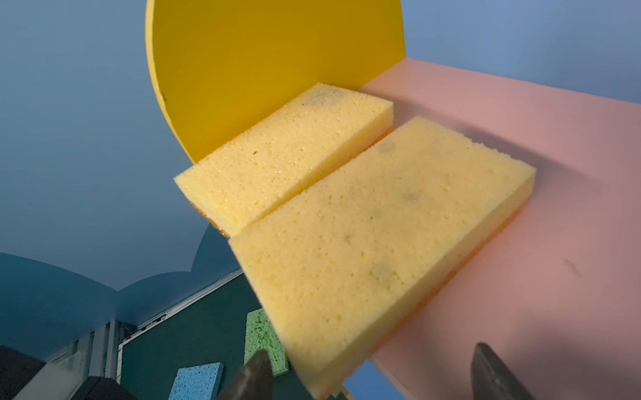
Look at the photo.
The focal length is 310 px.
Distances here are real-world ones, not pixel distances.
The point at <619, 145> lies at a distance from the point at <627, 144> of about 4 mm.
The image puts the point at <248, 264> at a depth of 129 mm.
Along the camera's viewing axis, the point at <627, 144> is 135 mm out.
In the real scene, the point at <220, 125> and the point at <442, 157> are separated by 137 mm, point to point.
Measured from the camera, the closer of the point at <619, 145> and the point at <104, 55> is the point at <619, 145>.
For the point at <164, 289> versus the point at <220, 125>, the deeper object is the point at <164, 289>.
